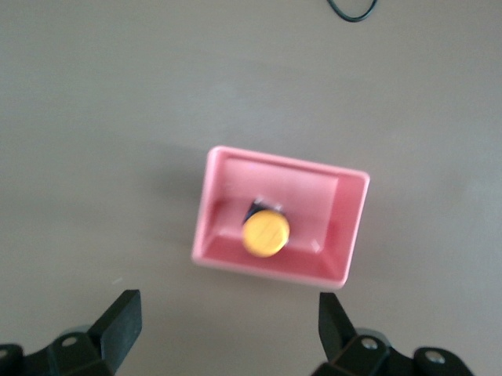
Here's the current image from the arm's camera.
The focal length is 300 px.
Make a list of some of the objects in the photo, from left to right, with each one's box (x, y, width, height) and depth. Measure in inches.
1. pink plastic tray: [192, 146, 177, 143]; 13.5 in
2. yellow-capped bottle: [242, 201, 47, 57]; 10.2 in

